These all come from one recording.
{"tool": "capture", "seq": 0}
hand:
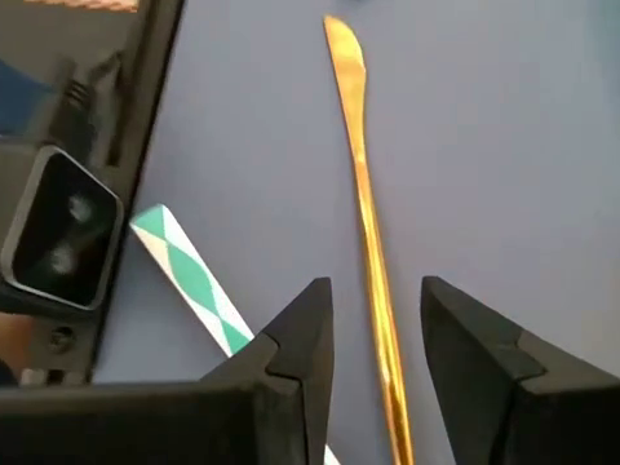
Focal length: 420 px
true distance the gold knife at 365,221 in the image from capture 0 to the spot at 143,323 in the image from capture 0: 9.2cm
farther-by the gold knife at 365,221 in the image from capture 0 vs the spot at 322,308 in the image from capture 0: 8.0cm
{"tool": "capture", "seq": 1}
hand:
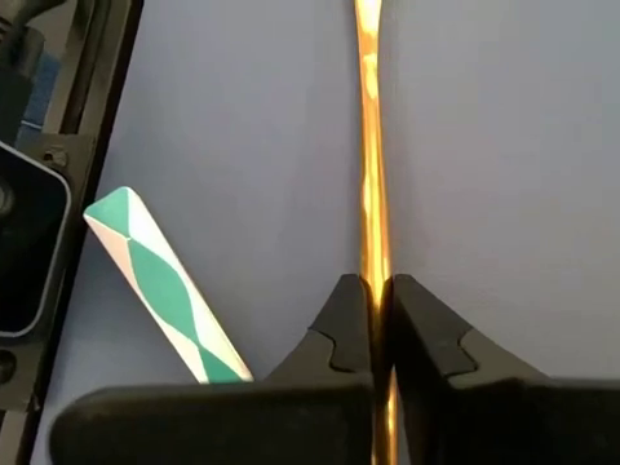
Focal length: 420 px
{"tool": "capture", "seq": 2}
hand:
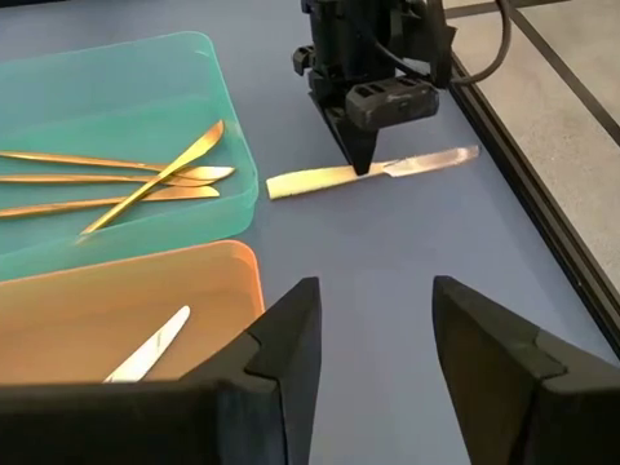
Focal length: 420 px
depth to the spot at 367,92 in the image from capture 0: 19.3cm
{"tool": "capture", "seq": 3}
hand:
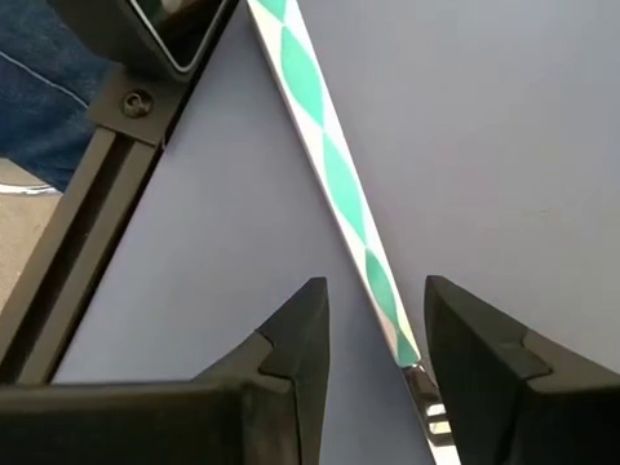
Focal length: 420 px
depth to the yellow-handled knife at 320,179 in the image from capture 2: 39.2cm
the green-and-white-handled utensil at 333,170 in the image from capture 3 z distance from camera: 13.1cm
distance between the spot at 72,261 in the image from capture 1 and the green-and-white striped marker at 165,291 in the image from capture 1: 3.6cm
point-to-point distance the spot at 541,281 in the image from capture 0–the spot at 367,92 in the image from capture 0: 11.1cm
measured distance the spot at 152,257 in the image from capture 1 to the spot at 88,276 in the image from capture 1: 2.7cm
